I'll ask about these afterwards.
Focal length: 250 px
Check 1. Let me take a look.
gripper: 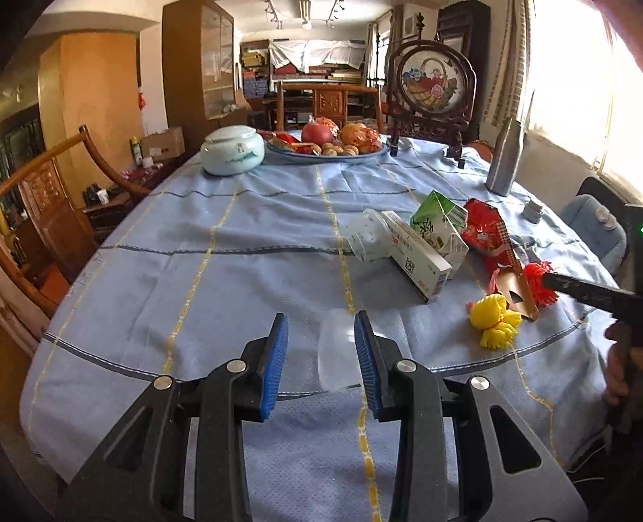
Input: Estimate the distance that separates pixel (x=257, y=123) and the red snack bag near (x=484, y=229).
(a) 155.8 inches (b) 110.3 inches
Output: (a)
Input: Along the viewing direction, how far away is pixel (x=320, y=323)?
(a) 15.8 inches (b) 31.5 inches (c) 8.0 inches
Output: (c)
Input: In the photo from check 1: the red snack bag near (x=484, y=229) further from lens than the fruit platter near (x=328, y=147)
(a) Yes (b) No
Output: (b)
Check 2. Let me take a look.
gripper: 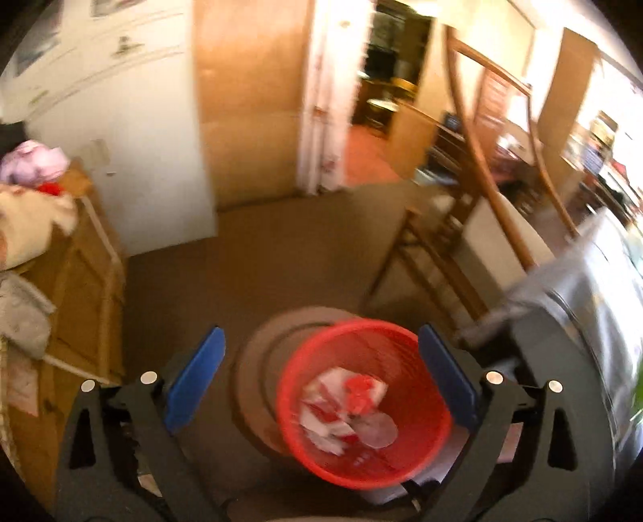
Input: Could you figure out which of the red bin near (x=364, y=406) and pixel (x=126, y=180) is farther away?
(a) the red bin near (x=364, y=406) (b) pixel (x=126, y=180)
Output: (b)
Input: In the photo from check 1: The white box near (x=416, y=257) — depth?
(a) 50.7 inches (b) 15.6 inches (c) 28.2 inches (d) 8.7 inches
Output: (d)
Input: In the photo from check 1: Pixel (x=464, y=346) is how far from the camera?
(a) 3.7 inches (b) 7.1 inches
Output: (b)
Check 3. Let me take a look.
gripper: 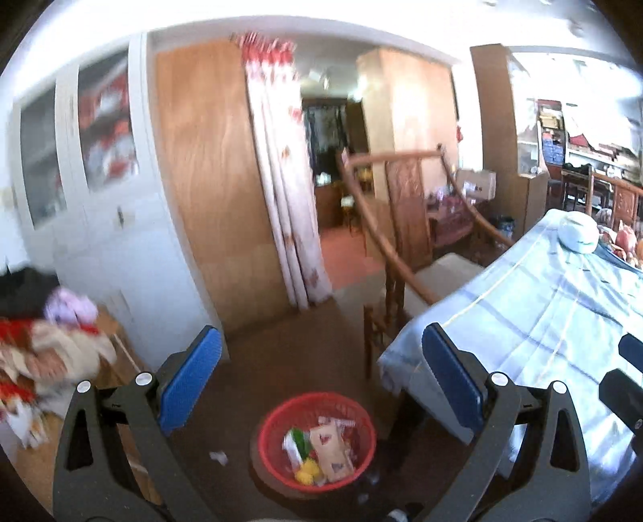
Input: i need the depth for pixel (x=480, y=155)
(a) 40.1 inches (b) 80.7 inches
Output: (b)
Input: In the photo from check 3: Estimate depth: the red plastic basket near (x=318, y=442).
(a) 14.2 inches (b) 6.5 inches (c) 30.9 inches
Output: (a)
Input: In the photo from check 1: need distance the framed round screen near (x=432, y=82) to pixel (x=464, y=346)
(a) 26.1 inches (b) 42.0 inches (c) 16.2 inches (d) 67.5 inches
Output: (a)
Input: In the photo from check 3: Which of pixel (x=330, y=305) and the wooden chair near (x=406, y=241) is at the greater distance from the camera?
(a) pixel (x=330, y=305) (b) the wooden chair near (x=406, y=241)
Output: (a)
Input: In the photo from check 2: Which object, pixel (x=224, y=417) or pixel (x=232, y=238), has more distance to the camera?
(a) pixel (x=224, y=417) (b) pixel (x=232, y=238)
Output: (b)
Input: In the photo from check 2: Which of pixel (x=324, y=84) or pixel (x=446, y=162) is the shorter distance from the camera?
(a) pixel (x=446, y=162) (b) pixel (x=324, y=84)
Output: (b)
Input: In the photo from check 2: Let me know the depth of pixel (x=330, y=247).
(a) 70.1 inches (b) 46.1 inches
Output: (b)
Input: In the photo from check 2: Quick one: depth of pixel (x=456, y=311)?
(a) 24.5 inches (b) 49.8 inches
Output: (a)
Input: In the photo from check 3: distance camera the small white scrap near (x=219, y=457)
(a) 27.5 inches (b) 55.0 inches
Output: (a)
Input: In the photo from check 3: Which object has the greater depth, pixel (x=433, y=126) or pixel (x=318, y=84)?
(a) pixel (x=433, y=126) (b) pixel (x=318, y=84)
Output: (b)
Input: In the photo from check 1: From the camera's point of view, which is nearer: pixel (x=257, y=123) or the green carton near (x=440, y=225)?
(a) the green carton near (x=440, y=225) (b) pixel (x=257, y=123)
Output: (a)
